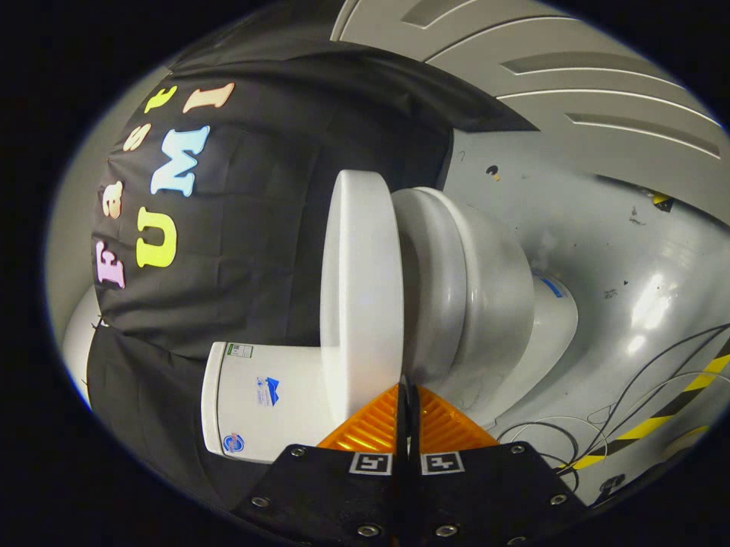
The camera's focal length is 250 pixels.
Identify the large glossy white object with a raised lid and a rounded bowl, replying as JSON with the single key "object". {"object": "toilet"}
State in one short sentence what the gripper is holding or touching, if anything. The gripper doesn't appear to be holding anything, though its fingertips are close to or touching the raised toilet lid or seat.
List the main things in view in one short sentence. A white toilet, a black cloth with colourful letters, a grey floor, some cables, yellow and black striped tape and a gripper with orange fingers are in view.
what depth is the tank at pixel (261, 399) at About 40.6 cm.
